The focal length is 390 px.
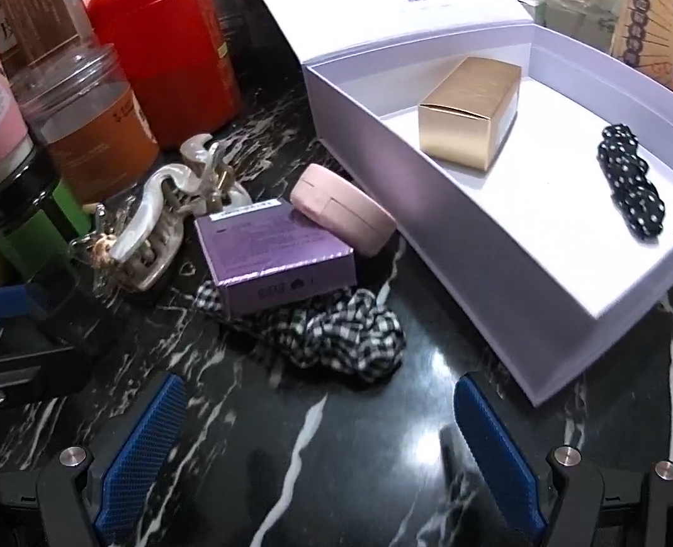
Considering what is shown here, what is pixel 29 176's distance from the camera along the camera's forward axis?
179mm

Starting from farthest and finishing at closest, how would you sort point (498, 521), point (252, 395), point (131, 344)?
point (131, 344) → point (252, 395) → point (498, 521)

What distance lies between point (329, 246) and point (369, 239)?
0.027 metres

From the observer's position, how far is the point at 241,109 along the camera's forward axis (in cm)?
32.5

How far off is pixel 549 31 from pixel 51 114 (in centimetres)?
39.0

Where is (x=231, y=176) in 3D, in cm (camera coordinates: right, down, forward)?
(-6.2, -5.7, 22.0)

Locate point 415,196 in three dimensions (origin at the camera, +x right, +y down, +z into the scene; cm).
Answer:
(3.5, -3.4, 16.7)

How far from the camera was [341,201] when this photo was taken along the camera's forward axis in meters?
0.156

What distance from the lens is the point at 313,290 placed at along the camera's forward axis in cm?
13.8

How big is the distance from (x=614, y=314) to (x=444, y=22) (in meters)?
0.252

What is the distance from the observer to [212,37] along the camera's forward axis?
0.253 metres

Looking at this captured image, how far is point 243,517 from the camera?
121 mm

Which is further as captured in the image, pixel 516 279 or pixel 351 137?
pixel 351 137

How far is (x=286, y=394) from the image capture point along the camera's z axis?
0.502 feet

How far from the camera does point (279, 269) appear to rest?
0.129m

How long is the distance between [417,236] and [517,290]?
0.074 meters

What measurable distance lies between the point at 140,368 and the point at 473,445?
0.499 feet

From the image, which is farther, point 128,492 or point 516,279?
point 516,279

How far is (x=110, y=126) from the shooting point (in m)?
0.216

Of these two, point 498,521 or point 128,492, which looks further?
point 498,521

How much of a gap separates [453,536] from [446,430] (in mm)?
41

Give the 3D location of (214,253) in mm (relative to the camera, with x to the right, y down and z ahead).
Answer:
(-47, -8, 145)

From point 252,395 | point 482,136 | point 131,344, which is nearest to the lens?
point 252,395
